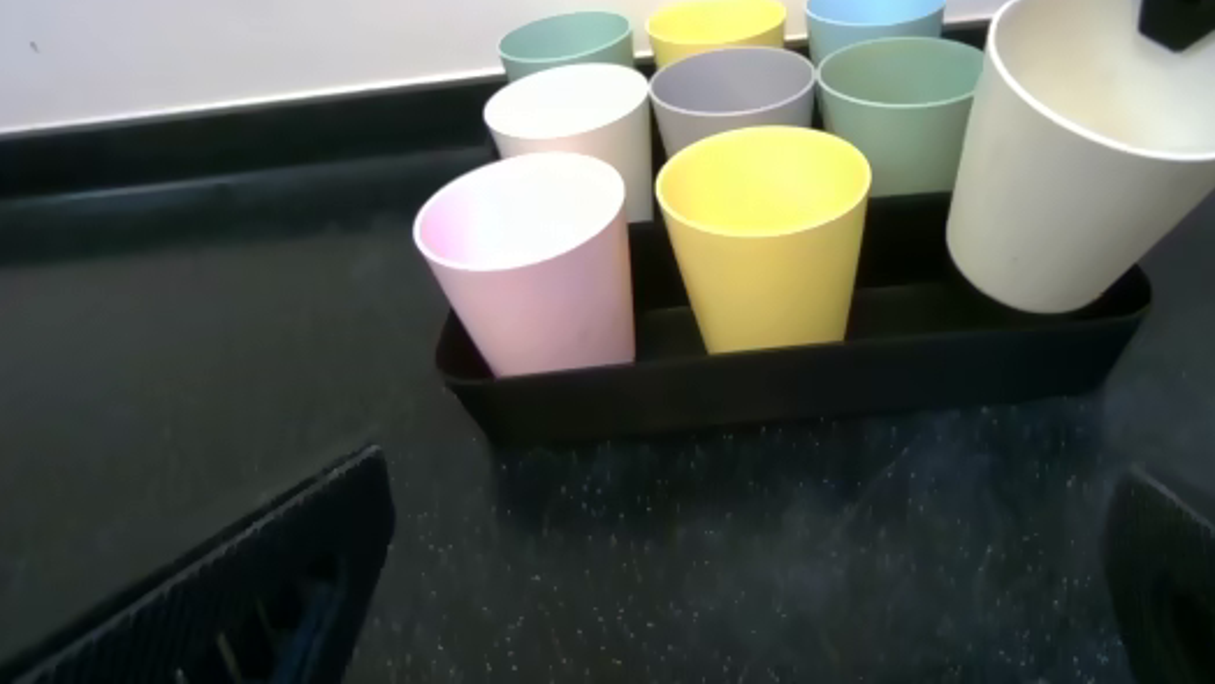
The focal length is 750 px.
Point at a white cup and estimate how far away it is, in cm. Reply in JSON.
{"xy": [1044, 184], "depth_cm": 20.9}
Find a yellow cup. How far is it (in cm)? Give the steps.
Pixel: (761, 186)
Edge pixels: (758, 129), (779, 344)
Size in the image = sqrt((779 - 758)**2 + (344 - 129)**2) = 216 px
Physical size ~ 8.5 cm
Depth = focal length * physical size / size in the image = 750 * 8.5 / 216 = 29.5 cm
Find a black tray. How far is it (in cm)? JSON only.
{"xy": [942, 348], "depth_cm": 26.2}
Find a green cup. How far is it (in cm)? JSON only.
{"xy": [896, 79], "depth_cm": 37.0}
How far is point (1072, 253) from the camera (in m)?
0.223
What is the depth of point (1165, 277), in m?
0.331
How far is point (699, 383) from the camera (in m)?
0.270
